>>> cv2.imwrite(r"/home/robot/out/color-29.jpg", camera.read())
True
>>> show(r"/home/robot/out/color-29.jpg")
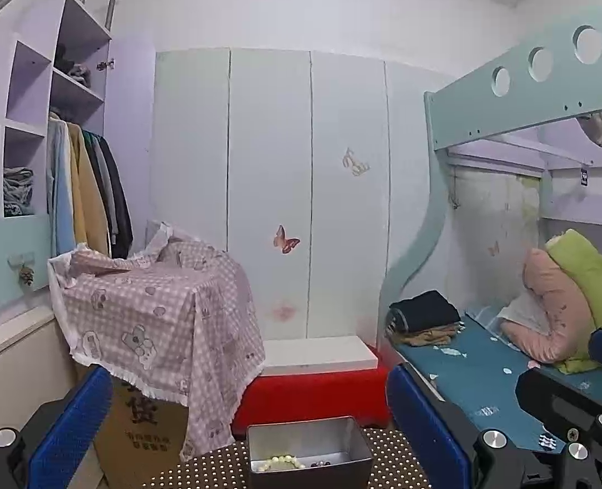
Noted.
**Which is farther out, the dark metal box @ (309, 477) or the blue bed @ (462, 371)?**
My answer is the blue bed.

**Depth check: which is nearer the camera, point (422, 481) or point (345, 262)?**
The nearer one is point (422, 481).

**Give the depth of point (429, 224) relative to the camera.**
Roughly 5.7ft from the viewpoint.

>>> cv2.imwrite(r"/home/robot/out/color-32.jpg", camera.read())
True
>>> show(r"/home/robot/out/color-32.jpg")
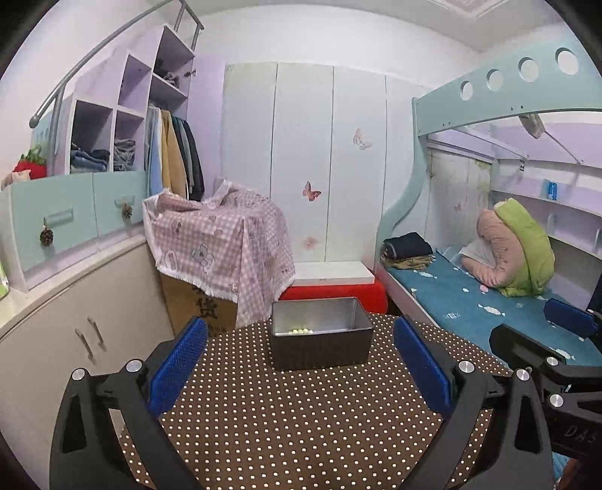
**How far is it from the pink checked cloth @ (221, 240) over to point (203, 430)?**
2.3ft

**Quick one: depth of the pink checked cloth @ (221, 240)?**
Looks like 2.7ft.

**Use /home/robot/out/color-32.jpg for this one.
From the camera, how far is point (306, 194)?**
Estimated at 5.2ft.

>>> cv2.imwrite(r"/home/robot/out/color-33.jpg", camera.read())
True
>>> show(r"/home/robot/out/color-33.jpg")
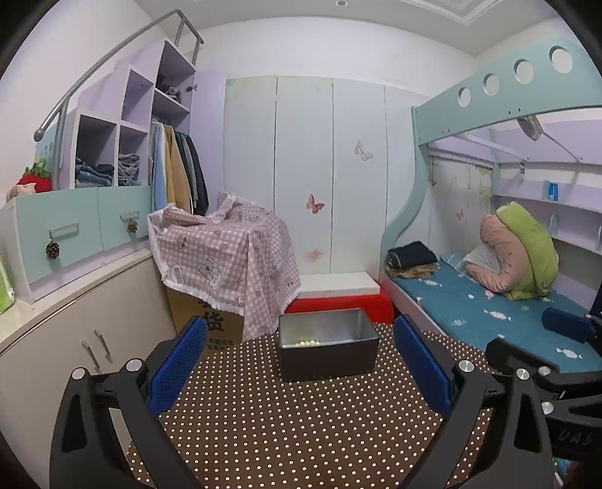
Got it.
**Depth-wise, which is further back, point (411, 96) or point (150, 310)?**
The more distant is point (411, 96).

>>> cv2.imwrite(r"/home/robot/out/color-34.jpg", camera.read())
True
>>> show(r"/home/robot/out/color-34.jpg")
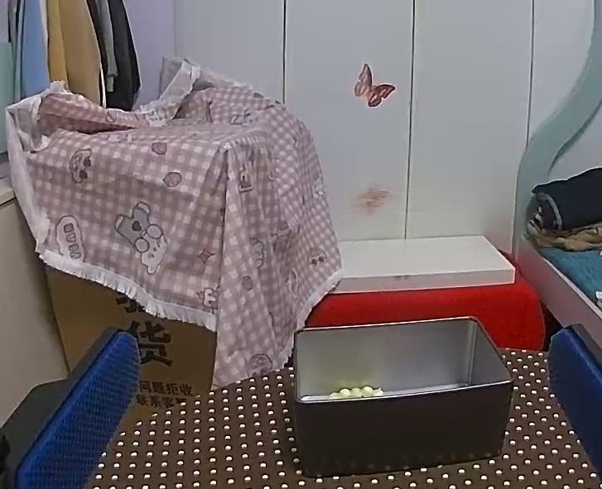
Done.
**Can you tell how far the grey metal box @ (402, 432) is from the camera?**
Looks like 1.0ft.

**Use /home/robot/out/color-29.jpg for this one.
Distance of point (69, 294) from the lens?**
Point (69, 294) sits about 2.7ft away.

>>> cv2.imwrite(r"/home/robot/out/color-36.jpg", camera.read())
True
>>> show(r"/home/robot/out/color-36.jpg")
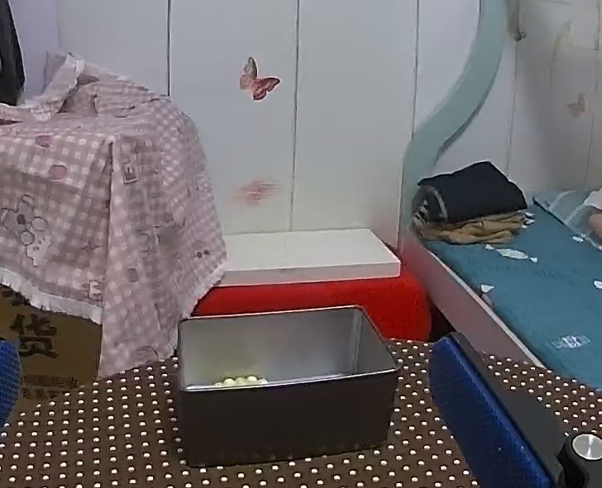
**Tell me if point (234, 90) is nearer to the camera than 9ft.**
Yes

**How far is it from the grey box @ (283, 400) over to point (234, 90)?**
4.5ft or so.

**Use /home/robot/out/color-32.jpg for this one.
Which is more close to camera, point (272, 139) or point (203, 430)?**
Should be point (203, 430).

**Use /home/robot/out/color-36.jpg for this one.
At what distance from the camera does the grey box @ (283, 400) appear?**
Maybe 1.0ft.

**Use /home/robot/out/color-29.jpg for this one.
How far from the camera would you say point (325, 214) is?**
I'd say 5.5ft.

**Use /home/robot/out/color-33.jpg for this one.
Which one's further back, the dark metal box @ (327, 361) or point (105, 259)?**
Probably point (105, 259).

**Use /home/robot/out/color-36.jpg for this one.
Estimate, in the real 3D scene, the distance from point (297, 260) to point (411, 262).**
I get 1.4ft.

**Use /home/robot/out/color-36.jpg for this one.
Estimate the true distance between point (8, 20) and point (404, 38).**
About 4.1ft.

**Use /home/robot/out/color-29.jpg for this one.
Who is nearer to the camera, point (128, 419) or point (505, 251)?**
It looks like point (128, 419) is nearer.

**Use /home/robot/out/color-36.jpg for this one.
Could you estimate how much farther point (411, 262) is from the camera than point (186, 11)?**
It's 0.9ft deeper.

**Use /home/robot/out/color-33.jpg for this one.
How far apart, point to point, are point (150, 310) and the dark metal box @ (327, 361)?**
Roughly 2.8ft.

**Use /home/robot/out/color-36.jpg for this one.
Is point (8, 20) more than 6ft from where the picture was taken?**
No

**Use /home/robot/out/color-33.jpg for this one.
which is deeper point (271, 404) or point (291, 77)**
Point (291, 77), by depth.

